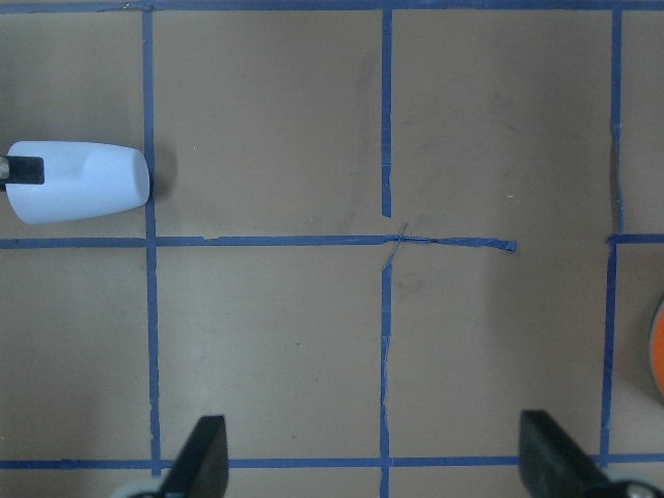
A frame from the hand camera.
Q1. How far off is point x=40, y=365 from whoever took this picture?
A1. approximately 19.8 inches

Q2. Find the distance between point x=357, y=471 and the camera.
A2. approximately 20.2 inches

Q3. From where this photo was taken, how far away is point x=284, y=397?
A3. approximately 20.0 inches

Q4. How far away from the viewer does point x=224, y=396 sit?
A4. approximately 20.0 inches

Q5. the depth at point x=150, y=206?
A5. approximately 19.5 inches

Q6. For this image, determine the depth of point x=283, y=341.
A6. approximately 19.9 inches

